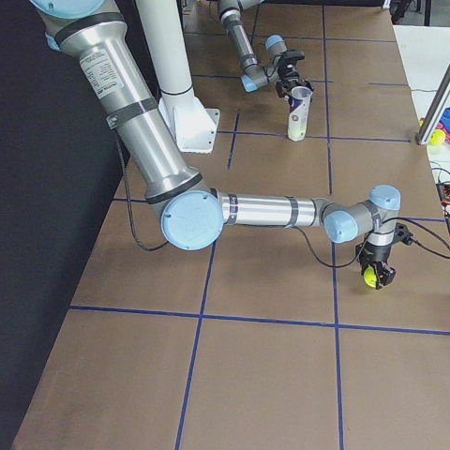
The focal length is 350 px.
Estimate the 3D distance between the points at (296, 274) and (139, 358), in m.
0.52
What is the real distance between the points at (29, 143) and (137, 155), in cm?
50.5
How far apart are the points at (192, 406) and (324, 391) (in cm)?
34.4
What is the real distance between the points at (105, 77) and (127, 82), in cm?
3.3
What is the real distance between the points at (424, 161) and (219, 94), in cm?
95.7
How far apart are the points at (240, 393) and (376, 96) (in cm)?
139.8
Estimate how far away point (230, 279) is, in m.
1.09
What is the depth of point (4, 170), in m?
0.84
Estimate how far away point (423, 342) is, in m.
0.98
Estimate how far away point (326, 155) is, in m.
1.40
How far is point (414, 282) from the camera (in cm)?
108.4
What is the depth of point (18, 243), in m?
0.92
